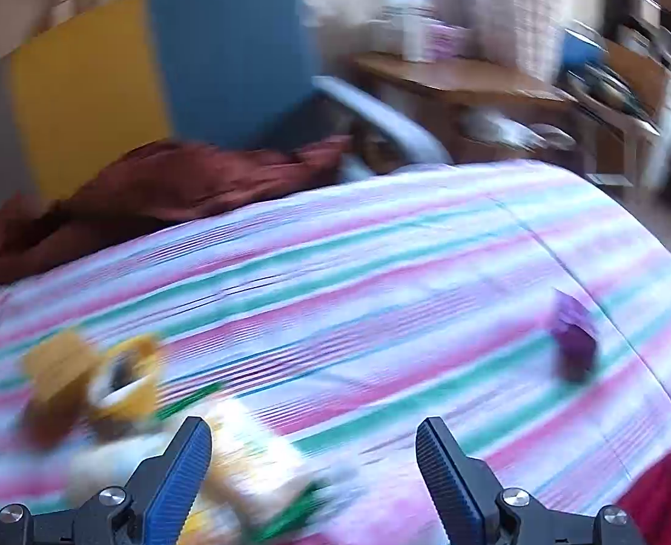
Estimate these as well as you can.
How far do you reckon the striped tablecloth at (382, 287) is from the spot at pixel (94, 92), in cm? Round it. About 81 centimeters
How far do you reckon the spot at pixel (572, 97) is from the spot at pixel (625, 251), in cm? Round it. About 79 centimeters
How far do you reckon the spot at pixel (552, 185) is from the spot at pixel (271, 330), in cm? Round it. About 44 centimeters
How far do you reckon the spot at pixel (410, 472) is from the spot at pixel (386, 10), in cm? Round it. About 123 centimeters
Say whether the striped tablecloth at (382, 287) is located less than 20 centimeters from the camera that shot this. No
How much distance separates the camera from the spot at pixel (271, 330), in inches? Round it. About 11 inches
